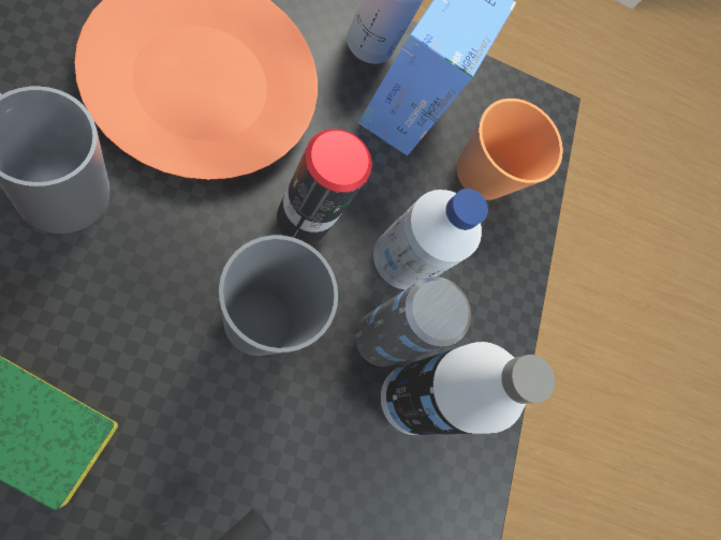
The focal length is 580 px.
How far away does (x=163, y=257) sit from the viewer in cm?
51.6

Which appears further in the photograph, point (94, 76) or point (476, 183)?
point (476, 183)

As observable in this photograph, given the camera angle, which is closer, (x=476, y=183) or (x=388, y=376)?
(x=388, y=376)

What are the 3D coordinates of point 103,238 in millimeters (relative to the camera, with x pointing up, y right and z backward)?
(28, -227, -504)

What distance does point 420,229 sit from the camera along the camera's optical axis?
1.591 ft

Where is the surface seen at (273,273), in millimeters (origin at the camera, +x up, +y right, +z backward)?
(-3, -74, -492)

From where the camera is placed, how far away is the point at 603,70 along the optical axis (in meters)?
1.950

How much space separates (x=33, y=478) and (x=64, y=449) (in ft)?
0.088

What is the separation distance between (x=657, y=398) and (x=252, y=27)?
1534 millimetres

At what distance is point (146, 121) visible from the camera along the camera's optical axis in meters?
0.539

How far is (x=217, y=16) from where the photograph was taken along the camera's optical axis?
1.938 ft

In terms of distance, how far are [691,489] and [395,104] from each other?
1.541 meters

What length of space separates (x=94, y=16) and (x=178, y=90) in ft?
0.323

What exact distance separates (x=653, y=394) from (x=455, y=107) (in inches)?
52.33

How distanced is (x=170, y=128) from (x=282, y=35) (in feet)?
0.507

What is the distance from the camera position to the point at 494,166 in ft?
1.840

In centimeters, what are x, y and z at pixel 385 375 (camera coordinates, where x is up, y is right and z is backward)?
(-9.9, 2.3, -54.9)

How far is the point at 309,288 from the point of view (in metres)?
0.476

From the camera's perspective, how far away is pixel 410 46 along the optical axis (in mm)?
495

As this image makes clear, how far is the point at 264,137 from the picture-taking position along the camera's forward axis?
56.6cm
